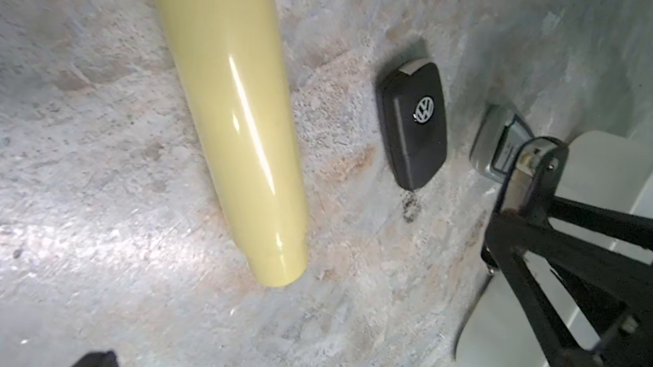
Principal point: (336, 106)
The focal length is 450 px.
What translation vector, in centimeters, points from the camera to the black flip key? Axes: x right, y down, z forward.
Answer:
[3.7, -0.6, 20.5]
